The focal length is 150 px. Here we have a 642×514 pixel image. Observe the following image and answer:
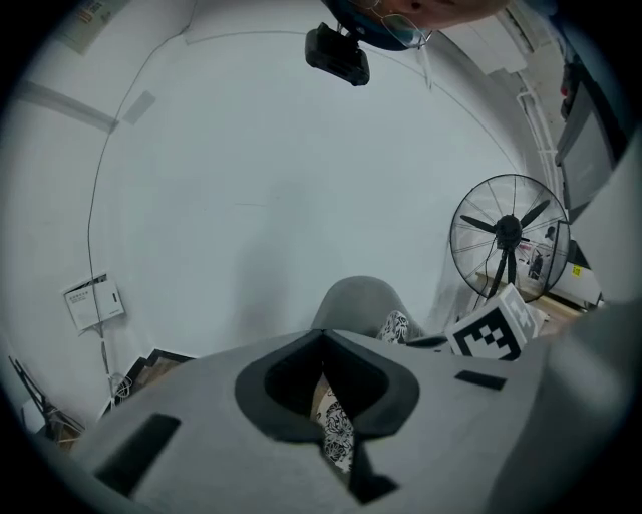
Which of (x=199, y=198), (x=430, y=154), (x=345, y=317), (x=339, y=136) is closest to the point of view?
(x=345, y=317)

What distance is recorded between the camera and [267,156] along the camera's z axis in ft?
1.900

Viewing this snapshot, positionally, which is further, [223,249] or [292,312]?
[292,312]

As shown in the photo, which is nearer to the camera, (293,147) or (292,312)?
(293,147)

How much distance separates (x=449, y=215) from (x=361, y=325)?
99.0 centimetres

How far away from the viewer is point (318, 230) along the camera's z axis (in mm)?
707

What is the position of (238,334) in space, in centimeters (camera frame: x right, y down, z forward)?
(-47.4, 44.8, 74.5)

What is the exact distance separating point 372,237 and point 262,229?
549 millimetres

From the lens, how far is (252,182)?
59.4 cm

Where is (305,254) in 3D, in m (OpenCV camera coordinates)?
(-0.077, -0.009, 0.720)

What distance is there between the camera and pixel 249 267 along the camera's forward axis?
679 millimetres

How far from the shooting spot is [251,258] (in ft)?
2.204

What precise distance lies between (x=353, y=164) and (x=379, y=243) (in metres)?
0.428

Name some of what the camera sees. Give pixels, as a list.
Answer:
- cushion (336,427)

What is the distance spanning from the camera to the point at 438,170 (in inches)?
29.89

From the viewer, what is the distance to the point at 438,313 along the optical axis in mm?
1048

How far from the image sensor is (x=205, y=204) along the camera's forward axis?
1.858ft

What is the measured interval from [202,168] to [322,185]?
0.566 metres
